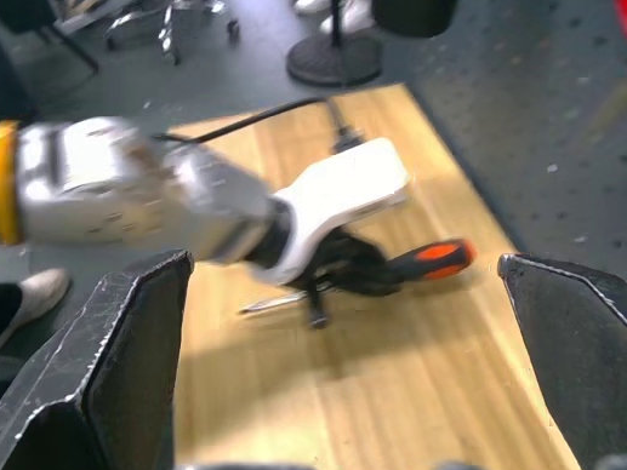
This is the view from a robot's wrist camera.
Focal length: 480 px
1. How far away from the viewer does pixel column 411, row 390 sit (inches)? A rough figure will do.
13 in or so.
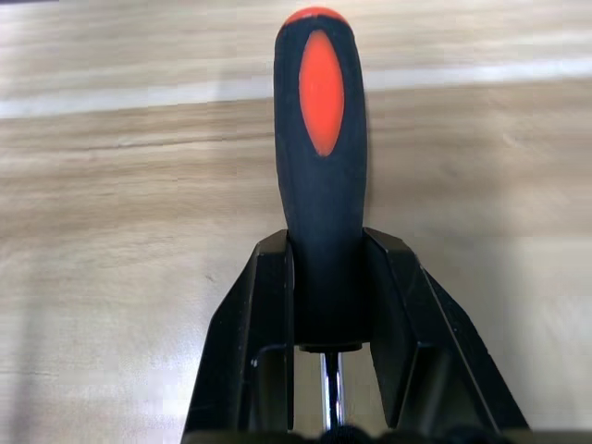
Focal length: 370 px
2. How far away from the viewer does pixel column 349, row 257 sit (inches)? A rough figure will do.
3 in or so.
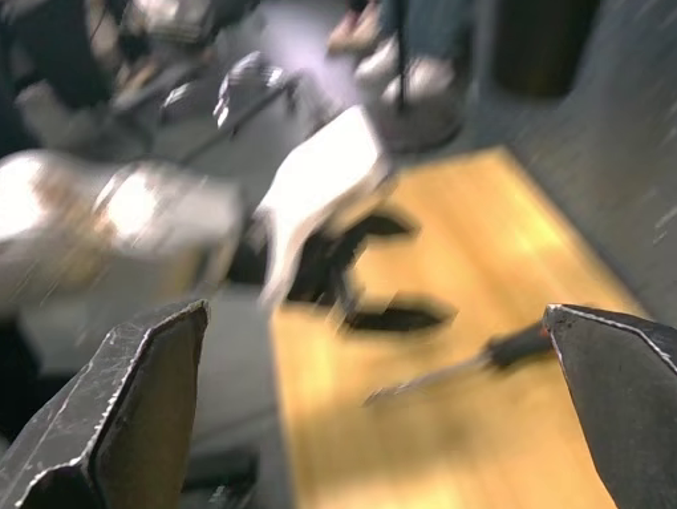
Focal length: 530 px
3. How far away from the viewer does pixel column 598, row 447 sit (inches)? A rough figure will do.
3 in or so.
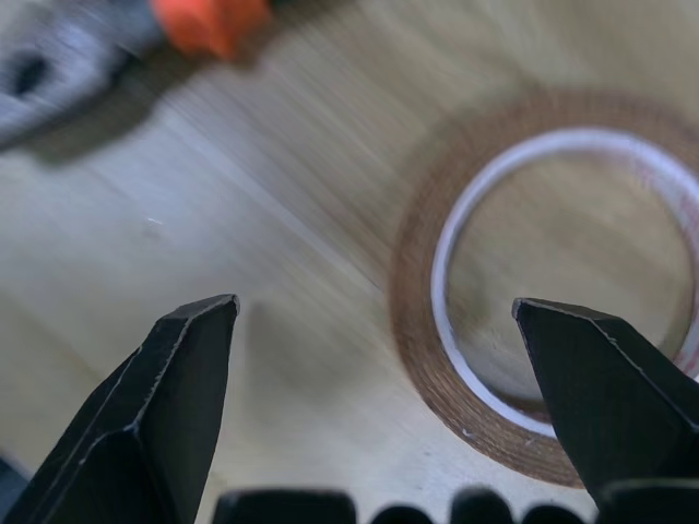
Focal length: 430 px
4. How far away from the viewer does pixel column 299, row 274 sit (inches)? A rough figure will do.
5 in or so.
